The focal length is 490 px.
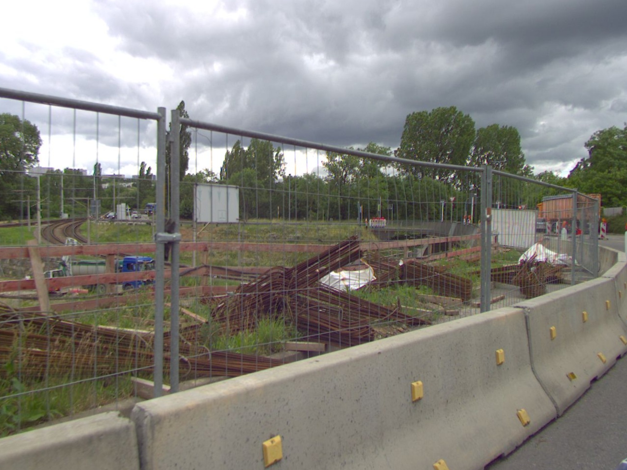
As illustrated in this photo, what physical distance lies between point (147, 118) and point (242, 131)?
1.95 ft

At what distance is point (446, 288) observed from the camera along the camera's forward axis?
10.2 meters

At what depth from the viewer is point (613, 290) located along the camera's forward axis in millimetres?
6635

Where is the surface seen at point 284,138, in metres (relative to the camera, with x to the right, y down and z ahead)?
(-0.18, -0.57, 2.99)

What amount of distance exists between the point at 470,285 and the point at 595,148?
252 ft

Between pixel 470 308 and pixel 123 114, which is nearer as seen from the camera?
pixel 123 114

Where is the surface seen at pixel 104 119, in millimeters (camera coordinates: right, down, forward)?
(-952, -506, 2116)

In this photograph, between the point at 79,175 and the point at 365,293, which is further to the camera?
the point at 365,293

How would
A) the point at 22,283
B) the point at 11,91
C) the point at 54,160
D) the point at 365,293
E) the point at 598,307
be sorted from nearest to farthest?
the point at 11,91 < the point at 54,160 < the point at 598,307 < the point at 365,293 < the point at 22,283

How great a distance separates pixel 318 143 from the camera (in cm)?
320

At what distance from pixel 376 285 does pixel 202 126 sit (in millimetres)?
6417

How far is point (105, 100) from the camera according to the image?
2.08 metres

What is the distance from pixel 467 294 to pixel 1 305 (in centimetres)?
3835

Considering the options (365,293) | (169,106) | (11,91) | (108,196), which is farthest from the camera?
(365,293)

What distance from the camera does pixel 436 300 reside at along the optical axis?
9.45 m

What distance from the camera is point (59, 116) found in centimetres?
195

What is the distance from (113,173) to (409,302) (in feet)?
23.5

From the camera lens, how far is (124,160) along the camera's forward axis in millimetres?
2212

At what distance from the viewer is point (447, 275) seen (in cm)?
1012

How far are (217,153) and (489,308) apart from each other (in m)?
7.65

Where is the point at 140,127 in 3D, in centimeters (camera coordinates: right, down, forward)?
(-85, -51, 230)

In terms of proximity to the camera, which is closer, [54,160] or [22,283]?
[54,160]

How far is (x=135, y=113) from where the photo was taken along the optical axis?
2.22 metres
